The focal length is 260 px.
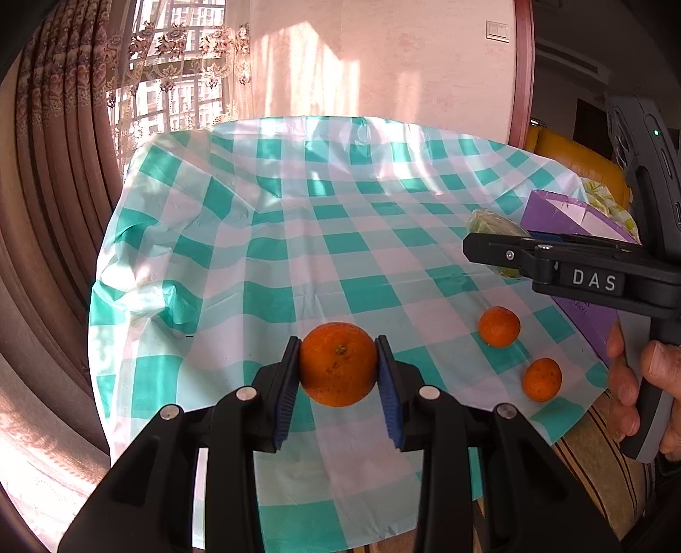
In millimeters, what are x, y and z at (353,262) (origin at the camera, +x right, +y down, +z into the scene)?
(19, -22, 340)

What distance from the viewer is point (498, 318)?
0.704 feet

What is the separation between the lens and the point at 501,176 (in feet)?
1.837

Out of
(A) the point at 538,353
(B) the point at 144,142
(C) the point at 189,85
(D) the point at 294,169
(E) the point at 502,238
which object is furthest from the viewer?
(C) the point at 189,85

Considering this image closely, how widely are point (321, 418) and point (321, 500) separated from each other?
65 millimetres

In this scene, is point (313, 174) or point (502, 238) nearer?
point (502, 238)

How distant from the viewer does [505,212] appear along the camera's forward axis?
1.742ft

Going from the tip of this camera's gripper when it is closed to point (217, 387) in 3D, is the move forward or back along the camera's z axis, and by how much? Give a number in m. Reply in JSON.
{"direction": "forward", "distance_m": 0.036}

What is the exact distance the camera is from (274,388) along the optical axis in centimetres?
7.8

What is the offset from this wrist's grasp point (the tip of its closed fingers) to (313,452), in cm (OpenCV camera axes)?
(-1.8, 8.7, 2.4)

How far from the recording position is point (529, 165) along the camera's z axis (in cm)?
50.2

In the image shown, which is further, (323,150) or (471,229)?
(323,150)

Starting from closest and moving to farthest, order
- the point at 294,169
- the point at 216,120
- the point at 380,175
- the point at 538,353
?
the point at 538,353 → the point at 294,169 → the point at 380,175 → the point at 216,120

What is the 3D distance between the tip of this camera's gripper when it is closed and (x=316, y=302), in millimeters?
150

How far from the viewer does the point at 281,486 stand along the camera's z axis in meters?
0.126

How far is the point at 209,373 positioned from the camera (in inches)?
7.08

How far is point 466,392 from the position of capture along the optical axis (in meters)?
0.192

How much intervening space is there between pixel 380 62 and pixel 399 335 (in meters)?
1.147

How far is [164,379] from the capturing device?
161 millimetres

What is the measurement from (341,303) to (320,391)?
0.184m

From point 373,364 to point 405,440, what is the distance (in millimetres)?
41

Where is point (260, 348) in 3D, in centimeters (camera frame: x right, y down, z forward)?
(-6.7, 5.8, 21.1)

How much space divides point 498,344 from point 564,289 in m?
0.159

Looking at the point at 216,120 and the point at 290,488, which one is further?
the point at 216,120

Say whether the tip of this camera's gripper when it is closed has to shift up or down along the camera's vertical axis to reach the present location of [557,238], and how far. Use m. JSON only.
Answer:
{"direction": "up", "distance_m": 0.065}

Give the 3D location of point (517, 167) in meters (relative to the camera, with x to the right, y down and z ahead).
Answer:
(0.473, -0.298, 0.532)

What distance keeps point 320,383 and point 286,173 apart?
0.534m
